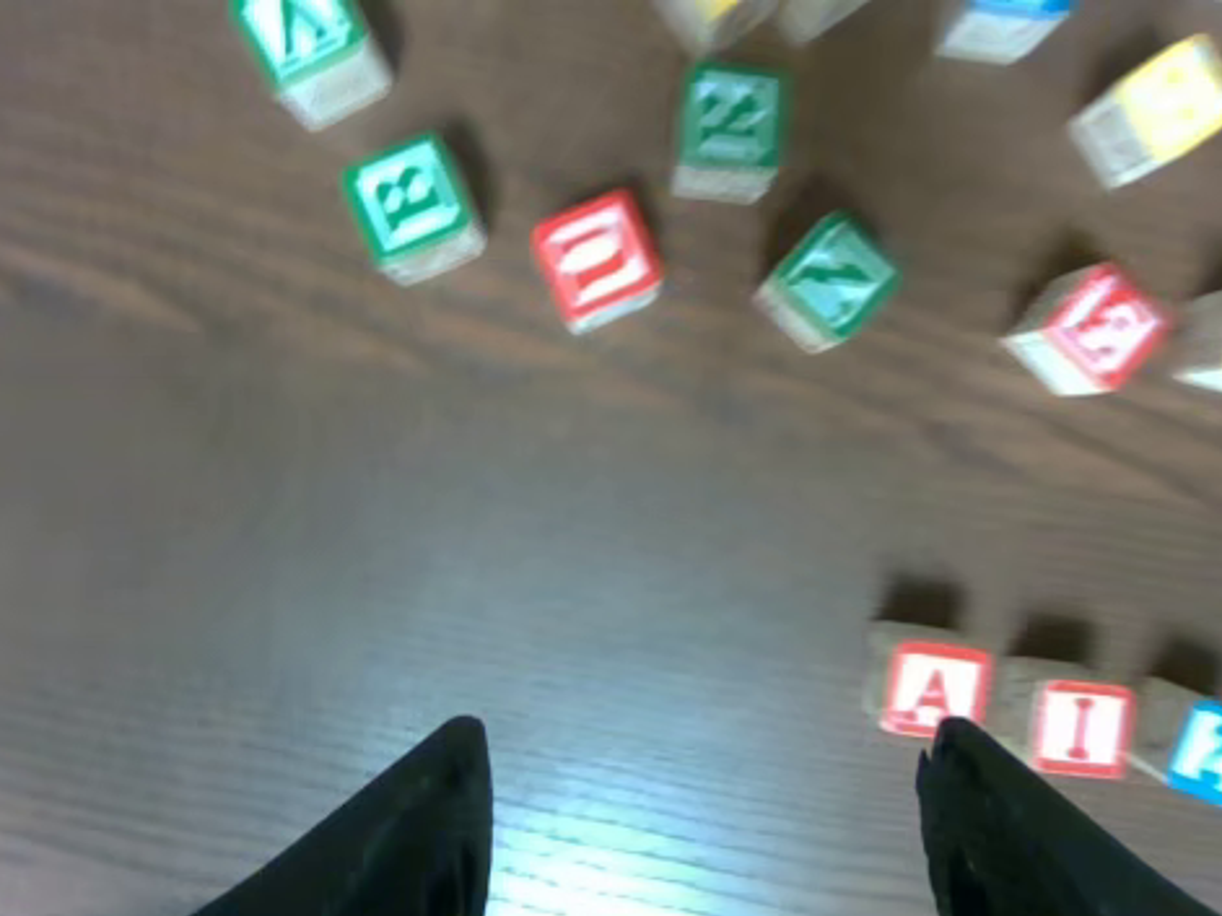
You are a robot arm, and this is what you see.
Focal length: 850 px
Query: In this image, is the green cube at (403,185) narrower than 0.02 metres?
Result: No
